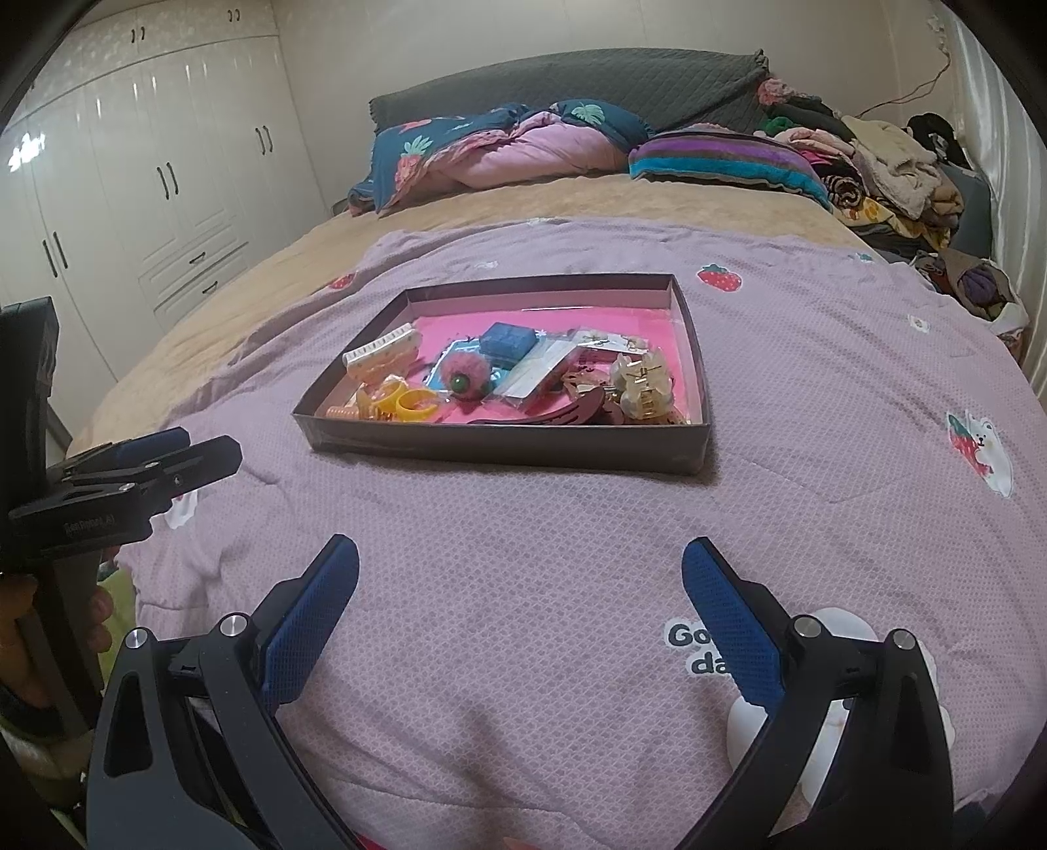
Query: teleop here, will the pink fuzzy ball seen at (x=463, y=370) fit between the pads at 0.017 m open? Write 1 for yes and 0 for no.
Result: 0
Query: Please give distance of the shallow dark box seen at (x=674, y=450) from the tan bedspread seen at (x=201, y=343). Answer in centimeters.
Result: 94.2 cm
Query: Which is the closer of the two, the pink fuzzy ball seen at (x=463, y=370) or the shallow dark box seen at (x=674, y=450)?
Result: the shallow dark box
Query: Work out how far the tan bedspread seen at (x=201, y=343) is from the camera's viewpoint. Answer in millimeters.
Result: 675 mm
